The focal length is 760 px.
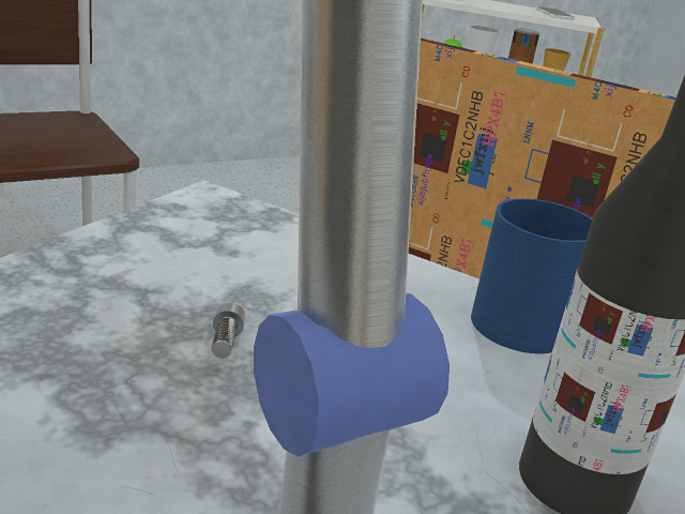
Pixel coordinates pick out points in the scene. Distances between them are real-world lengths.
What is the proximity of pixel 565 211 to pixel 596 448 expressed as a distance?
27.5 centimetres

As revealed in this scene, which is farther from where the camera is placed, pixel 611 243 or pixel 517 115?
pixel 517 115

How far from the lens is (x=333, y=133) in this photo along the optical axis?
0.257 m

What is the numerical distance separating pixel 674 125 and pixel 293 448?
265mm

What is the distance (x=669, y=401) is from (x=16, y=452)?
1.294 ft

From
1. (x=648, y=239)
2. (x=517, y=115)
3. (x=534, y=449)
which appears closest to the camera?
(x=648, y=239)

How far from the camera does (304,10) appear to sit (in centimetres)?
25.8

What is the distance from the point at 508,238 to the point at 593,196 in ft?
1.520

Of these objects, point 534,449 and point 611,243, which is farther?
point 534,449

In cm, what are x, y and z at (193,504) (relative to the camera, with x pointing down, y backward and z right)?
(14.6, -45.0, -8.8)

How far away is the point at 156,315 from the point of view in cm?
62.9

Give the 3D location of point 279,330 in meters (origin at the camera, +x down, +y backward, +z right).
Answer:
(0.027, -0.284, -0.023)

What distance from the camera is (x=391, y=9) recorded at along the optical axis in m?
0.245

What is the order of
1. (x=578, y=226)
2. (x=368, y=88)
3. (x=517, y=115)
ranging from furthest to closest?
(x=517, y=115) > (x=578, y=226) > (x=368, y=88)

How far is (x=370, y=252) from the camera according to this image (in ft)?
0.876

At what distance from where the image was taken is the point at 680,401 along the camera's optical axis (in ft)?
2.027

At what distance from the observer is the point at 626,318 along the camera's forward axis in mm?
421

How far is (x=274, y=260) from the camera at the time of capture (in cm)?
74.5

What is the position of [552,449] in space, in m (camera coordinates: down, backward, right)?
(0.120, -0.476, 0.131)

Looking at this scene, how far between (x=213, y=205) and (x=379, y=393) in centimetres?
59.9

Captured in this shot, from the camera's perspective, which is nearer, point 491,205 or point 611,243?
point 611,243

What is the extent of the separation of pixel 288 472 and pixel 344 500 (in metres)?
0.026

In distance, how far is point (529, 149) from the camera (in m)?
1.060
